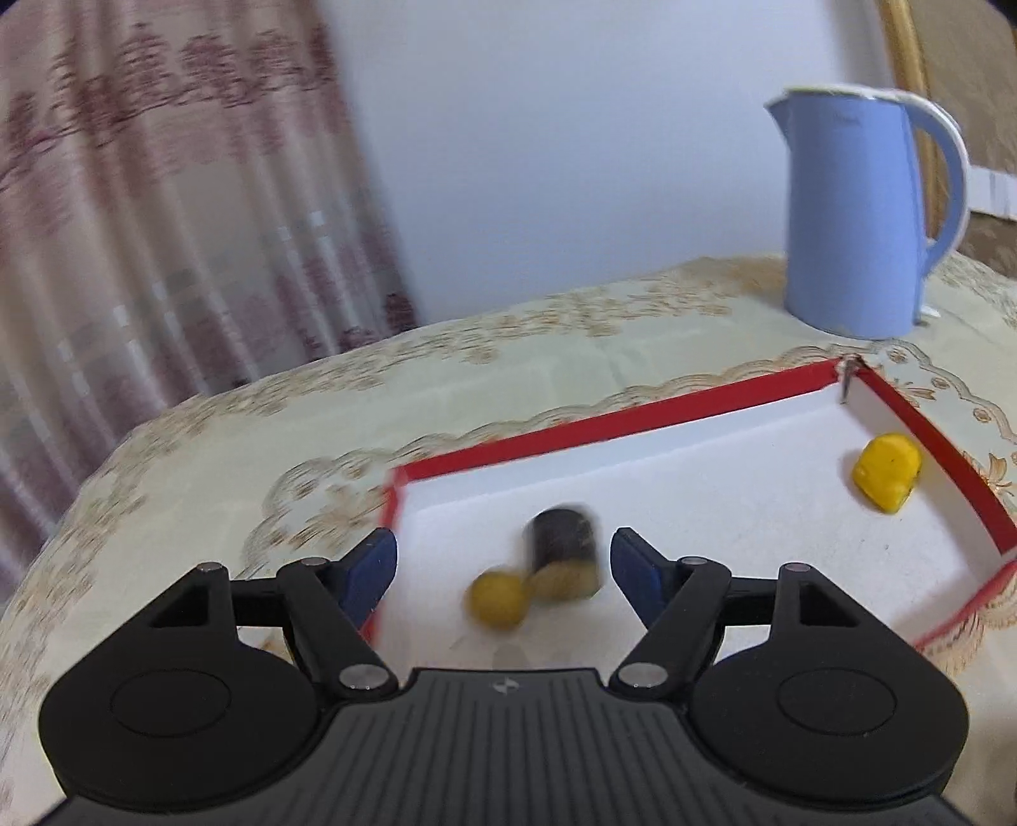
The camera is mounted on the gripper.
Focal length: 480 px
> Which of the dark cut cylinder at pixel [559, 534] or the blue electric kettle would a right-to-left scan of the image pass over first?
the blue electric kettle
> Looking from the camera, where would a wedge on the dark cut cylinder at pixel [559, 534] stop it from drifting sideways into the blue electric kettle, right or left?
right
